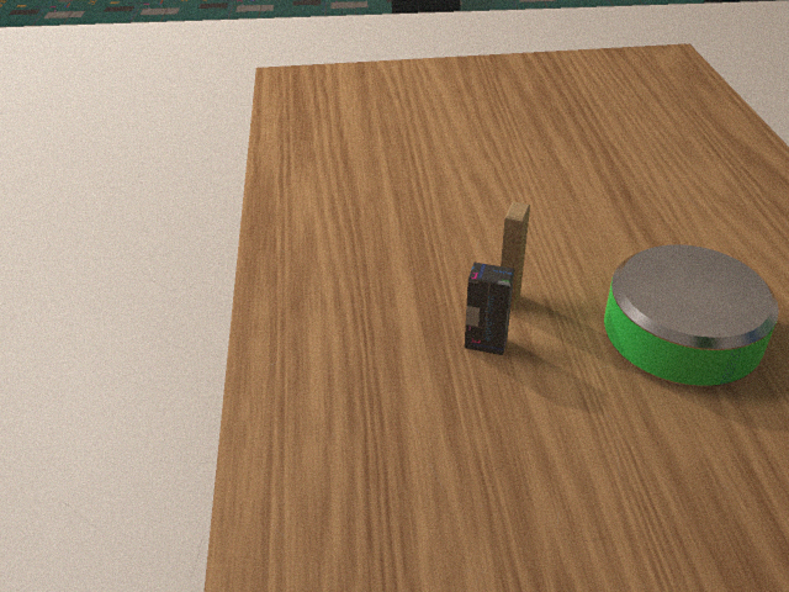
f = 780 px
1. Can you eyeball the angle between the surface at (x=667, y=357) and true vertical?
0°.
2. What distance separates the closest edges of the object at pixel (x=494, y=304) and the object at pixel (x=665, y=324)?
5.4 cm.
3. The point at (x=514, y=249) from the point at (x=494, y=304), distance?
3.9 cm.
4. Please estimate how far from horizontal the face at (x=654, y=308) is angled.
0°.
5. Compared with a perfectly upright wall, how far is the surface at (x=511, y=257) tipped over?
0°.
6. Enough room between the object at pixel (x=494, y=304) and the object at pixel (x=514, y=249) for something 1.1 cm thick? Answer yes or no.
Yes.
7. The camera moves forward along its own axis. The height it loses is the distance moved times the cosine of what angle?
50°.
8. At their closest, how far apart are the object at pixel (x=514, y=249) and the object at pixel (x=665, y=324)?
5.0 cm.
